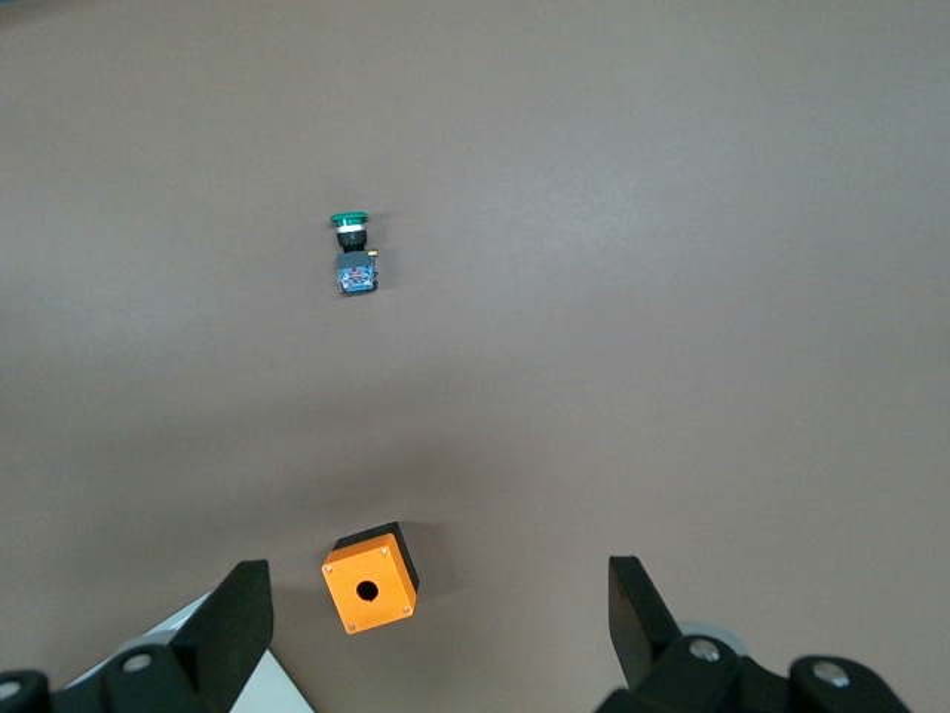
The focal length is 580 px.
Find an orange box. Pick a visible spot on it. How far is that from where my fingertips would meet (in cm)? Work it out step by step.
Where the fingertips would meet: pixel (440, 568), depth: about 16.4 cm
Orange box: pixel (371, 575), depth: about 57.1 cm
Forward = object depth - fingertip depth = 57.1 - 16.4 = 40.7 cm
Right of the fingertips: about -9.5 cm
Down from the fingertips: about 15.6 cm
Total distance = sqrt(forward^2 + right^2 + down^2) = sqrt(40.7^2 + (-9.5)^2 + 15.6^2) = 44.6 cm
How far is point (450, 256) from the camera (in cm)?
58.9
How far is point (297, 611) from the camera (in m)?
0.643
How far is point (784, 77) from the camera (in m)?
0.560
